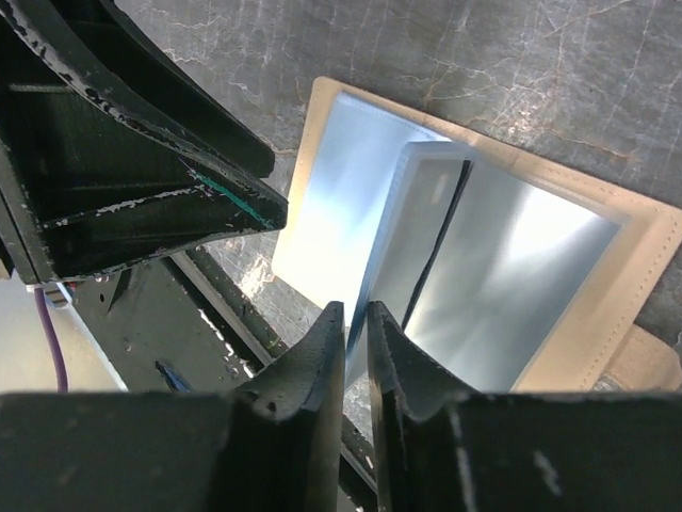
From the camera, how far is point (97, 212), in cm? 14.3
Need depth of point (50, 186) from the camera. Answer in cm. 13.8
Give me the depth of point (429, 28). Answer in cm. 18.3
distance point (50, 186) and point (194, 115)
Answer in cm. 6.0
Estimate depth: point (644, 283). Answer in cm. 15.0
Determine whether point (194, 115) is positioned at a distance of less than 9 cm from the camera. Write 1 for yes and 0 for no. 0
